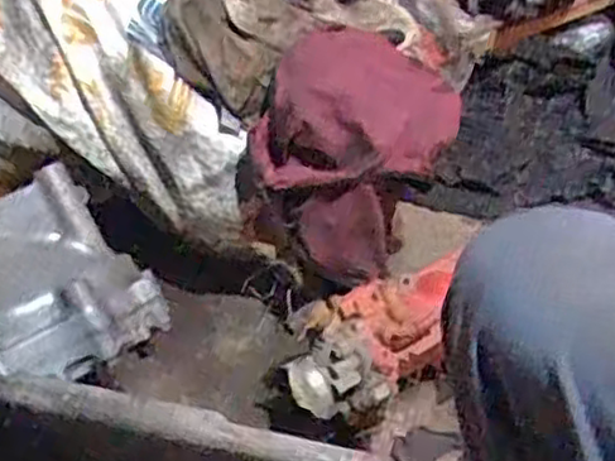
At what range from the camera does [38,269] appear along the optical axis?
647mm

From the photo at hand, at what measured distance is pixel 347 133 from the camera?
87.8cm

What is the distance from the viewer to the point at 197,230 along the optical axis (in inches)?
38.37

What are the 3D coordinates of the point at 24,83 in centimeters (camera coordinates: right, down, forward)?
(-31.2, -16.1, 95.9)

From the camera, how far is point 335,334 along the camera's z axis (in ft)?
2.873

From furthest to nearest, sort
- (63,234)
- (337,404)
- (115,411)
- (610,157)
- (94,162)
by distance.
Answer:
(610,157) > (94,162) > (337,404) > (63,234) > (115,411)

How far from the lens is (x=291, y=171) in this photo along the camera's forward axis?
90.2 centimetres

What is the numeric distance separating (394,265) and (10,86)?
1.683 feet

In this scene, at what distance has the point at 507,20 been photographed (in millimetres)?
1287

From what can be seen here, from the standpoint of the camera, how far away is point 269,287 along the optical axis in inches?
39.78

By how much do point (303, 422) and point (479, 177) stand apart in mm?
412

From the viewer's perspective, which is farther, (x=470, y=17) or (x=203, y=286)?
(x=470, y=17)

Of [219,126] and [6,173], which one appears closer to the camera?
[219,126]

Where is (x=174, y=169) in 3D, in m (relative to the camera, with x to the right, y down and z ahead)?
(-0.144, -0.066, 0.938)

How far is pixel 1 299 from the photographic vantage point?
629mm

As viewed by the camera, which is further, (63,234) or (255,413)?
(255,413)

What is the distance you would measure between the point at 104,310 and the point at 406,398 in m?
0.388

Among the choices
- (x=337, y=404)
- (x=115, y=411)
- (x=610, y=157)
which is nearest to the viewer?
(x=115, y=411)

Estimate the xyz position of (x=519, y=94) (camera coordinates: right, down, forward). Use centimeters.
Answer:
(29.7, -19.0, 119.1)

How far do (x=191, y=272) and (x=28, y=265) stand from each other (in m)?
0.384

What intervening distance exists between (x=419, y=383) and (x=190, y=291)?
30.1 centimetres

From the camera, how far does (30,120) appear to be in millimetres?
960

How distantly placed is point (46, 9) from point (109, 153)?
0.171 m
